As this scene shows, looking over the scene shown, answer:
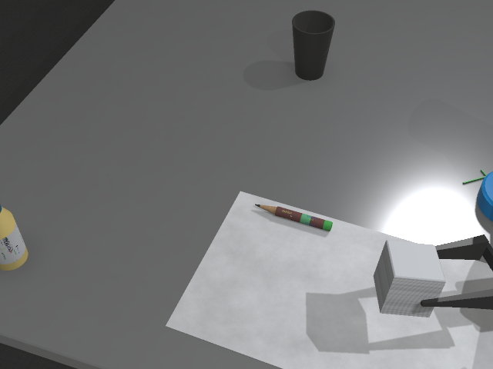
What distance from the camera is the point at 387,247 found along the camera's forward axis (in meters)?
0.66

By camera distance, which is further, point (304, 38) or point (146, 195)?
point (304, 38)

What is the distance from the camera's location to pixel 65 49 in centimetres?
243.4

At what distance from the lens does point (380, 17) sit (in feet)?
4.36

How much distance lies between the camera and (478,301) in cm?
65.0

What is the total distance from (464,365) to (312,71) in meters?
0.59

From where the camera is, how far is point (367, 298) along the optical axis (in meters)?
0.85

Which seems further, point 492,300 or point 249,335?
point 249,335

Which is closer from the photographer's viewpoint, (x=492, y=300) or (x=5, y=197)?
(x=492, y=300)

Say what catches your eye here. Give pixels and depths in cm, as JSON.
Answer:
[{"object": "marker", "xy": [298, 217], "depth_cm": 93.3}, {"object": "cup", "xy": [311, 43], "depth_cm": 111.0}]

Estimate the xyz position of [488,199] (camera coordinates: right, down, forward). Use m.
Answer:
(0.357, 0.022, 0.930)

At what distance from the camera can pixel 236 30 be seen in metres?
1.30

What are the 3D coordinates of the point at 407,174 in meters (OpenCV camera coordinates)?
(0.258, -0.015, 1.012)

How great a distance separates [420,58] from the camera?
122.7 centimetres

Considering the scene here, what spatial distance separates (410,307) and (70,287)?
1.518 ft

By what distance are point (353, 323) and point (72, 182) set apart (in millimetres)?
488

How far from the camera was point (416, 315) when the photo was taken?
664 mm

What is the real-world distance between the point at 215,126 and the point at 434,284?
1.829ft
